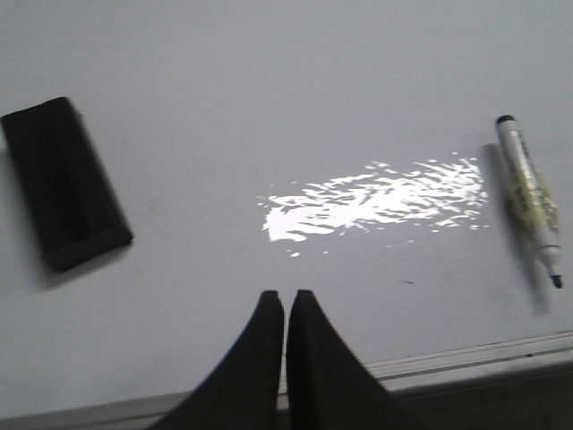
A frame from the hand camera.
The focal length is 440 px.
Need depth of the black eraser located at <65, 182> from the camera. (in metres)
Roughly 0.297 m.
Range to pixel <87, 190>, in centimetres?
29.5 cm.
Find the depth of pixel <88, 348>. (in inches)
It's about 10.7 in away.
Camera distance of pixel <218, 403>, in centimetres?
Close to 6.6 cm.
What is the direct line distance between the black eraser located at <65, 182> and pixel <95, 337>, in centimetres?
I get 10.3 cm.
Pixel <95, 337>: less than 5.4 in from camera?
No.
